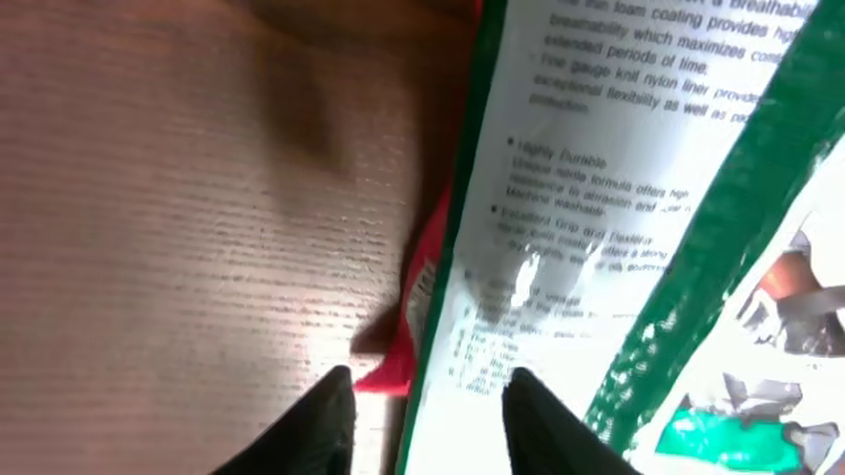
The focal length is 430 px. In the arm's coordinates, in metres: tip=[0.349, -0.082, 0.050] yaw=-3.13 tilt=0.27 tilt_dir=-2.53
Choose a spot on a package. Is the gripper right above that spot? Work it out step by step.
Package: pixel (617, 91)
Spot straight below the gripper: (384, 280)
Error right in the picture ≈ 0.045 m
Error up in the picture ≈ 0.064 m
Picture right, in the arm's axes = (cos(yaw), sin(yaw)) = (cos(-3.13), sin(-3.13)) = (-1.000, -0.012)
Picture up, in the arm's axes = (-sin(yaw), cos(yaw)) = (0.012, -1.000)
Move = error right × picture right + error up × picture up = 0.045 × (-1.000, -0.012) + 0.064 × (0.012, -1.000) = (-0.044, -0.065) m
Goal = tip + move = (0.349, -0.082) + (-0.044, -0.065) = (0.305, -0.147) m
Distance to move = √((-0.044)² + (-0.065)²) = 0.078 m
Lined up (within 0.02 m)? 0.078 ≥ 0.02, so no
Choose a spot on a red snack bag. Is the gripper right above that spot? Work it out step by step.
Red snack bag: pixel (388, 380)
Spot straight below the gripper: (384, 280)
Error right in the picture ≈ 0.000 m
Error up in the picture ≈ -0.034 m
Picture right, in the arm's axes = (cos(yaw), sin(yaw)) = (cos(-3.13), sin(-3.13)) = (-1.000, -0.012)
Picture up, in the arm's axes = (-sin(yaw), cos(yaw)) = (0.012, -1.000)
Move = error right × picture right + error up × picture up = 0.000 × (-1.000, -0.012) + (-0.034) × (0.012, -1.000) = (0.000, 0.034) m
Goal = tip + move = (0.349, -0.082) + (0.000, 0.034) = (0.349, -0.048) m
Distance to move = √(0.000² + 0.034²) = 0.034 m
Lined up (within 0.02 m)? 0.034 ≥ 0.02, so no
